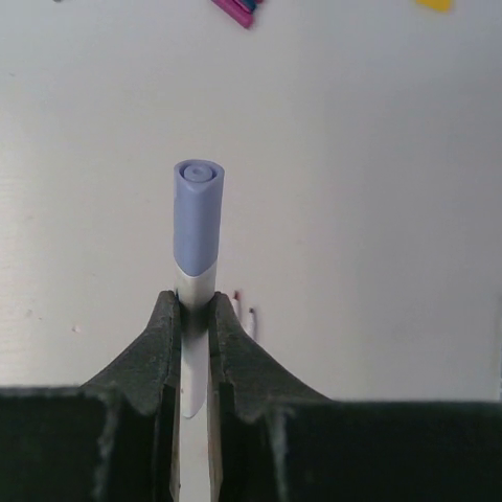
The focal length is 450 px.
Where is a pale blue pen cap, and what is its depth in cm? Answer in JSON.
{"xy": [197, 173], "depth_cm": 11.0}
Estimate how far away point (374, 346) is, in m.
0.378
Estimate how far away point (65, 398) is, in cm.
3.4
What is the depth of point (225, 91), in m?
0.380
